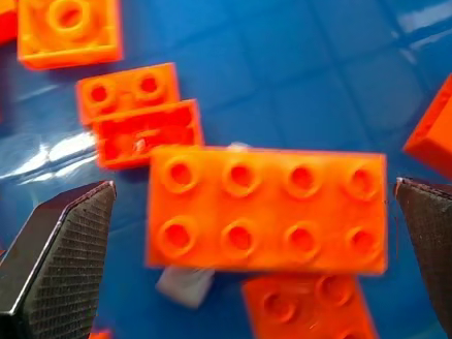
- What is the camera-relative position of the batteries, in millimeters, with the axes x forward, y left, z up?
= [113, 2, -32]
